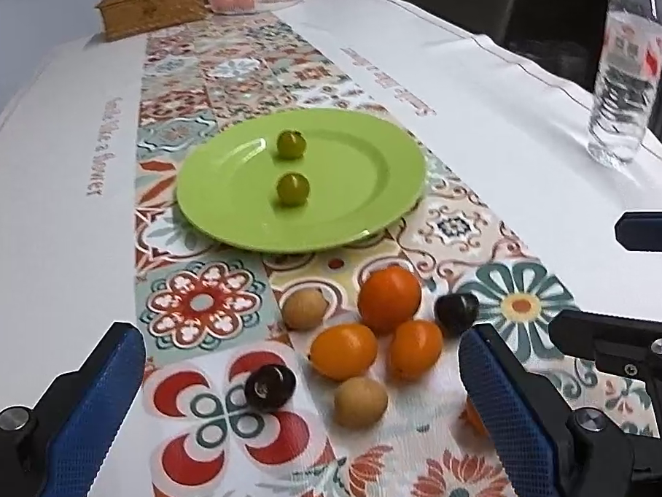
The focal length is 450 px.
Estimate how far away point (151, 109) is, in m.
0.581
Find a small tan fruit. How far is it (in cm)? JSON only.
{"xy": [361, 398], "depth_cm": 21.1}
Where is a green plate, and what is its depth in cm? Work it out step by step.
Position in the image: (361, 163)
Edge pixels: (176, 196), (425, 165)
Size in pixels = √((425 - 176)² + (196 - 165)²) = 251 px
Real size ≈ 21.4 cm
Depth = focal length × real size / size in pixels = 450 × 21.4 / 251 = 38.4 cm
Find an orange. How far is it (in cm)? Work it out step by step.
Position in the image: (389, 295)
Edge pixels: (361, 315), (416, 278)
Size in pixels = √((416 - 361)² + (315 - 278)²) = 66 px
Real size ≈ 3.9 cm
Depth = focal length × real size / size in pixels = 450 × 3.9 / 66 = 26.6 cm
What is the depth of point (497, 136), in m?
0.446
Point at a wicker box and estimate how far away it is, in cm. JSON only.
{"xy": [175, 2], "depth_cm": 95.7}
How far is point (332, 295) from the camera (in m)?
0.298
